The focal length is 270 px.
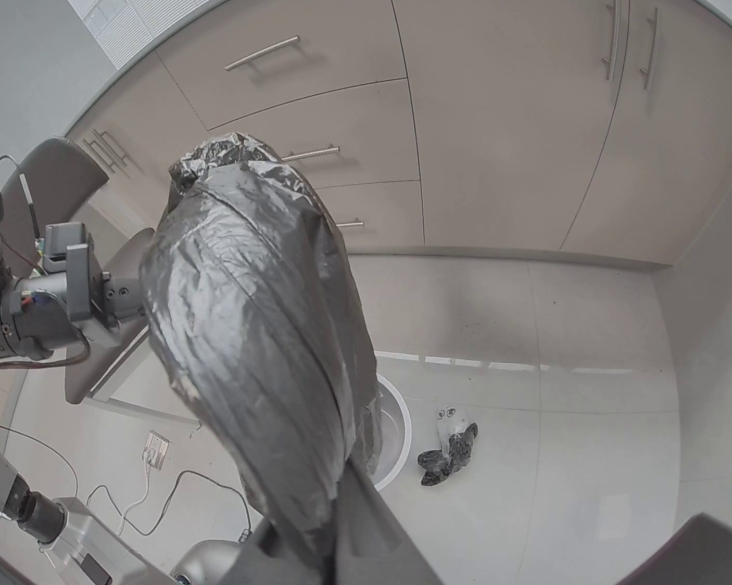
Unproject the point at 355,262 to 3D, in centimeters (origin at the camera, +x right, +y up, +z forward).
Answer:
(-3.3, 10.5, 93.3)

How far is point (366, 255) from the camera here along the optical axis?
0.937 metres

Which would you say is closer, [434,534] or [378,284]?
[434,534]

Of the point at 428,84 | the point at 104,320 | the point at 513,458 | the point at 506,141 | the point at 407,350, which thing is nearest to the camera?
the point at 104,320

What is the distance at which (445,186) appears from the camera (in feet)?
1.903

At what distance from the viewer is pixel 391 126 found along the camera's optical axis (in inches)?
18.69

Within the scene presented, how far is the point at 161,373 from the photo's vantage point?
854 mm

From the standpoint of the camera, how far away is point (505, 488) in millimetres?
505

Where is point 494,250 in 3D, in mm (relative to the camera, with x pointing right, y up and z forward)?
(390, 128, 792)

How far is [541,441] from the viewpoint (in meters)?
0.545

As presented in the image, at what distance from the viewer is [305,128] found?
497mm

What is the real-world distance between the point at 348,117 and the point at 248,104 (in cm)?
20.6

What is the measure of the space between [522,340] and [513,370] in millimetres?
90

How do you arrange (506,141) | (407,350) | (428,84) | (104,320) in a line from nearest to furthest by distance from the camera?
(104,320) < (428,84) < (506,141) < (407,350)

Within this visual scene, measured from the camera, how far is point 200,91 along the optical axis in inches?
16.34

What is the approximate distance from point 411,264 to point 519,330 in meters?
0.380

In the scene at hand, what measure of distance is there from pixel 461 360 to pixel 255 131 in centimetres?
73.6

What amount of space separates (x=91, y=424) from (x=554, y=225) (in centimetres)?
186.8

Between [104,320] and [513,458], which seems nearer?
[104,320]

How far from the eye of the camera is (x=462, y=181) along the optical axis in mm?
558

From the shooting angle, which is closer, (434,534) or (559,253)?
(434,534)

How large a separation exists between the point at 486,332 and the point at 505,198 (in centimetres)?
34.7

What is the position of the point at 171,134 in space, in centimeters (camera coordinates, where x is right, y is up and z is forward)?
(-46.2, 40.2, 50.4)
